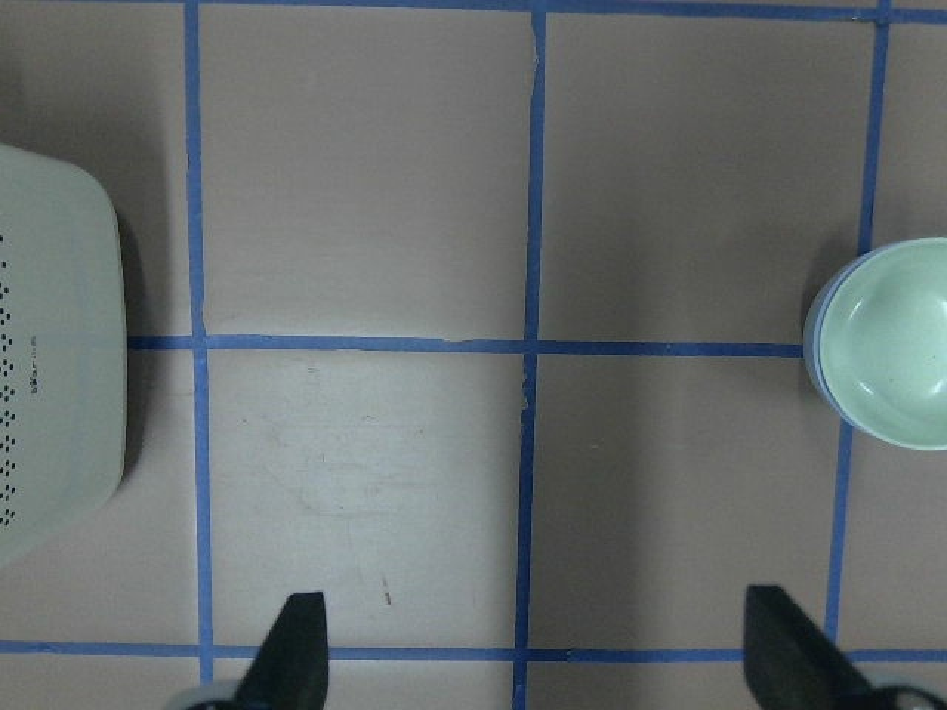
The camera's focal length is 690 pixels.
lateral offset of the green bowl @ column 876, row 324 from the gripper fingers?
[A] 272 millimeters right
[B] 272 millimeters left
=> A
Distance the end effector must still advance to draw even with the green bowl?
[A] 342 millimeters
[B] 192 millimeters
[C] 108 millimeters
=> A
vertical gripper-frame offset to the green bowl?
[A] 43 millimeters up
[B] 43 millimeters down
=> A
